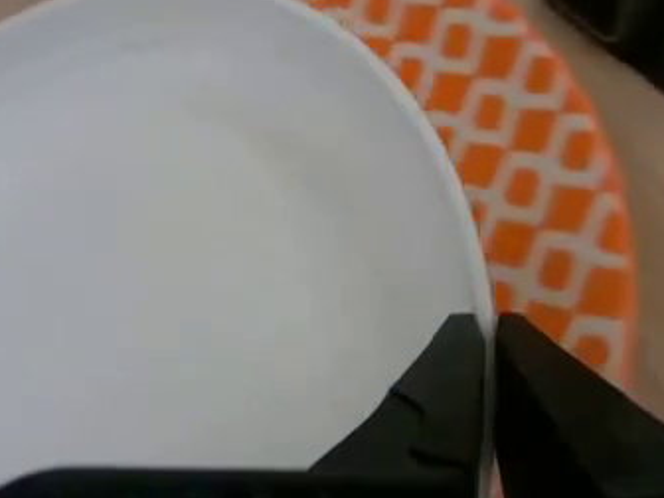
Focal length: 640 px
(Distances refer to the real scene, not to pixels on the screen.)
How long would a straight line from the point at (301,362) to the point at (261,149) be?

4.8 centimetres

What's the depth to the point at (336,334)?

13.1 centimetres

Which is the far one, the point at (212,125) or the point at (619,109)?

The point at (619,109)

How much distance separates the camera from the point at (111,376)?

15.4 centimetres

